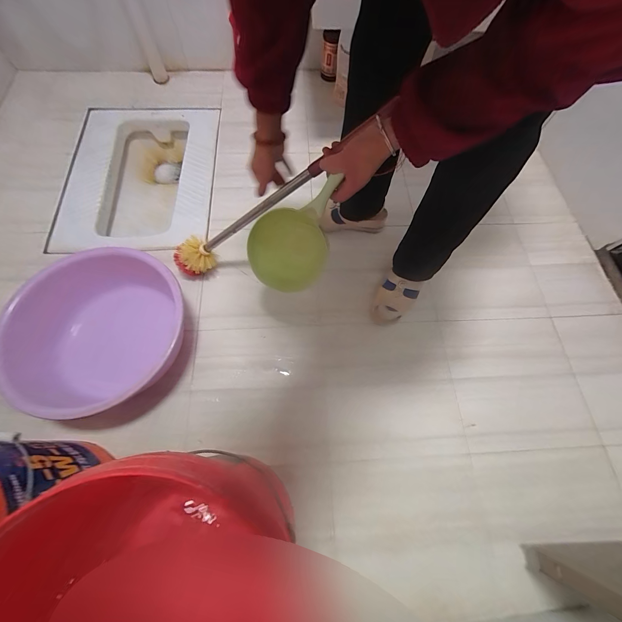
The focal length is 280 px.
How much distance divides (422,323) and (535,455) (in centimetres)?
37.0

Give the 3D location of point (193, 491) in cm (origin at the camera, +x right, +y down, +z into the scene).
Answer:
(-23.0, 35.4, 54.6)

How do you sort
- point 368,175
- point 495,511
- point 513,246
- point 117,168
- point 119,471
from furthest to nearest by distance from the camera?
1. point 117,168
2. point 513,246
3. point 495,511
4. point 119,471
5. point 368,175

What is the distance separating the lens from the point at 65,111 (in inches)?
42.17

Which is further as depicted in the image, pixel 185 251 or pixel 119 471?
pixel 185 251

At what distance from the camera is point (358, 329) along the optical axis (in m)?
0.69

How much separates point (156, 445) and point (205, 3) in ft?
4.60

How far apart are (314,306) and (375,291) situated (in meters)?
0.16

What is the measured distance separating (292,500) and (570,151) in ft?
3.98

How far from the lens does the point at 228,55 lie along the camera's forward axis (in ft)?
3.54

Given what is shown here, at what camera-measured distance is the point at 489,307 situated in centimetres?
79.8

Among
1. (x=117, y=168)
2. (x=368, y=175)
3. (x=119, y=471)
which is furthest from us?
(x=117, y=168)

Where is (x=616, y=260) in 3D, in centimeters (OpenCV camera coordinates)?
(85.6, -14.1, 78.1)

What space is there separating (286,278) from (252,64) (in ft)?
1.09

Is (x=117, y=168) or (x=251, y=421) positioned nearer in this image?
(x=251, y=421)

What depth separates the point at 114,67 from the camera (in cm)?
101.5

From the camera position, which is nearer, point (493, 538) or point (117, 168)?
point (493, 538)

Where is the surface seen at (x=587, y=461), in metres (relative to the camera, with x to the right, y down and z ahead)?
(0.617, 0.336, 0.622)

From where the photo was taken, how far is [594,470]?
0.61 metres

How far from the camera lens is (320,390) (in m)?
0.65

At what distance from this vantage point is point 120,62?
1.00 meters

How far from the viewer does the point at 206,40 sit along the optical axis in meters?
1.03

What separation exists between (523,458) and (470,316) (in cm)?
36.8
